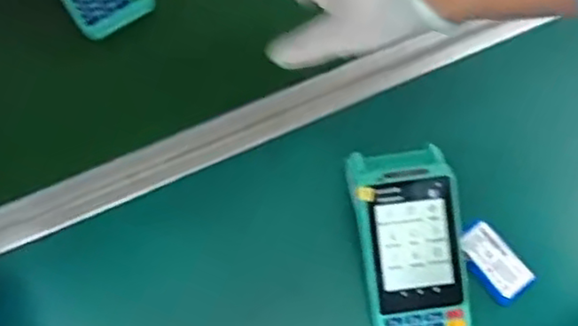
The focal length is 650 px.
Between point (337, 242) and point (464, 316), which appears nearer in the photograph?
point (464, 316)

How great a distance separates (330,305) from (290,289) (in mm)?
36

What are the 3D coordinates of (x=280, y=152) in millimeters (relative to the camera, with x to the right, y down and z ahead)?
(-8, -9, 572)

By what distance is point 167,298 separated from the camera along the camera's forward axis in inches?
20.91

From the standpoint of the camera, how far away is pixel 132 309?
526mm

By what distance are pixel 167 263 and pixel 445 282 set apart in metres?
0.228

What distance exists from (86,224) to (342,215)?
0.725ft

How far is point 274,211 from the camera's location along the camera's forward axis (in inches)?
22.26

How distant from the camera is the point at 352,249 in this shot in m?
0.561

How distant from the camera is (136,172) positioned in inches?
22.51

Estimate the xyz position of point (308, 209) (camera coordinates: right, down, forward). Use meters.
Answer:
(0.017, 0.041, 0.567)

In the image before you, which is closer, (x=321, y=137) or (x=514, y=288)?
(x=514, y=288)

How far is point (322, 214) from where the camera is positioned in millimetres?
566

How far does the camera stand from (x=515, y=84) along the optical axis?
0.563m

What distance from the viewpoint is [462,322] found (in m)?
0.503

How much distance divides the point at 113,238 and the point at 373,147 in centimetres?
23.7

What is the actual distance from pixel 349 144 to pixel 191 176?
0.141 m

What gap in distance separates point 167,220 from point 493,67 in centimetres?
30.7

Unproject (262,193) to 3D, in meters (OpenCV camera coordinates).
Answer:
(-0.023, 0.027, 0.568)

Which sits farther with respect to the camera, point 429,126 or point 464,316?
point 429,126

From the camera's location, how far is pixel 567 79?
1.846 ft
